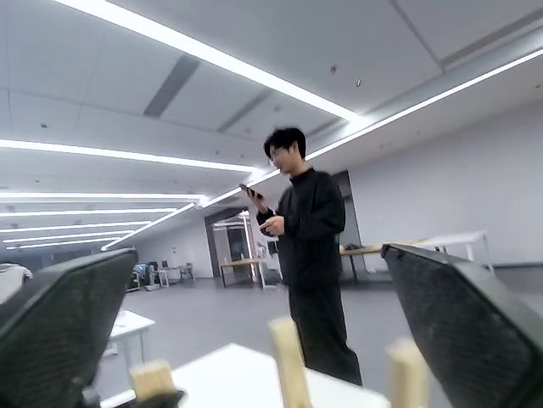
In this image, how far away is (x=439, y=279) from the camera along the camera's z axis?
0.06 metres

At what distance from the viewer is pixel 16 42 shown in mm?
1548

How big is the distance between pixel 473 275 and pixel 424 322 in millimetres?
18

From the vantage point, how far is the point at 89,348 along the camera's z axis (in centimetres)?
6.3

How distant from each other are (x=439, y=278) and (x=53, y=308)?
86 mm

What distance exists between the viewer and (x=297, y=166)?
1093mm

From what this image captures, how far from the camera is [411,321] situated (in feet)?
0.24

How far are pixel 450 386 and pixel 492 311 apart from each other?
0.076 ft

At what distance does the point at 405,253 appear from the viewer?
0.07 meters

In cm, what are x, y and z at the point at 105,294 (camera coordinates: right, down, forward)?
(-4.4, 1.9, 7.0)

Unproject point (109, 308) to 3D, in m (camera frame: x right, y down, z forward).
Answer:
(-0.044, 0.023, 0.072)

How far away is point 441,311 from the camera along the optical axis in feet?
0.20

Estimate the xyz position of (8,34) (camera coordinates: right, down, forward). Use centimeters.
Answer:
(-156.1, -115.7, 148.3)

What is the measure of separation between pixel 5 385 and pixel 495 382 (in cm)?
8.9

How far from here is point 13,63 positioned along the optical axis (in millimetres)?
1672

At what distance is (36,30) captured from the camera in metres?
1.50

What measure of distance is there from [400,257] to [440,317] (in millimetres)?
21

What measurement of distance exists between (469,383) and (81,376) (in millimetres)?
86
